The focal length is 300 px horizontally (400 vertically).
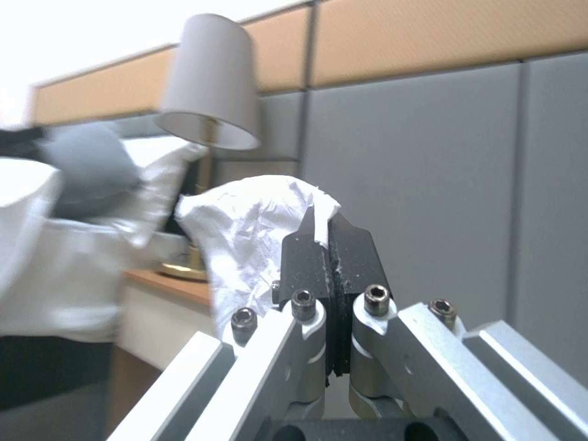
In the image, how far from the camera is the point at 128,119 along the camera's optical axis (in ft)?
4.269

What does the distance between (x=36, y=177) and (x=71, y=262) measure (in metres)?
0.181

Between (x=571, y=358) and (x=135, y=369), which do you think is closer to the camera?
(x=571, y=358)

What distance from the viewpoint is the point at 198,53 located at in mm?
758

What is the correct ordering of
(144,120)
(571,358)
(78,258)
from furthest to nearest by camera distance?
1. (144,120)
2. (78,258)
3. (571,358)

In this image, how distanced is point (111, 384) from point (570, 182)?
3.608 ft

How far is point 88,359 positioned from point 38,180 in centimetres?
36.1

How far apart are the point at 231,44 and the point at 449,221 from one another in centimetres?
61.6

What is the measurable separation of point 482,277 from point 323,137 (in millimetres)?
453

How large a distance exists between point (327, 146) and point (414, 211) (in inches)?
10.48

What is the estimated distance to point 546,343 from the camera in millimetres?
545

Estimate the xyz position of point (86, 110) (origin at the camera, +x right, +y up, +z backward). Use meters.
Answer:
(-1.043, 0.411, -1.482)

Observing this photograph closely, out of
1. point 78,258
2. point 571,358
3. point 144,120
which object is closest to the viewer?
point 571,358

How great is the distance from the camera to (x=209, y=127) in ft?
2.806

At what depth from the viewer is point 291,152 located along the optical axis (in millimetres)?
876

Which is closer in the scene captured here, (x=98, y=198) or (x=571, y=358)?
(x=571, y=358)

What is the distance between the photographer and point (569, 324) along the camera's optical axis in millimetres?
529

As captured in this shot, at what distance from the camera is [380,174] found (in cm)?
72.6

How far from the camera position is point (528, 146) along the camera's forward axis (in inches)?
22.64

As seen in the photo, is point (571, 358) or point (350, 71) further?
point (350, 71)

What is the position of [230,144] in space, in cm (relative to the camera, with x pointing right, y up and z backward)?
(-20.6, 18.1, -96.1)

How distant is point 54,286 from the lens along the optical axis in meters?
0.680

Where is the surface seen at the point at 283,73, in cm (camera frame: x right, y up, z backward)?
(-3.2, 32.9, -89.3)
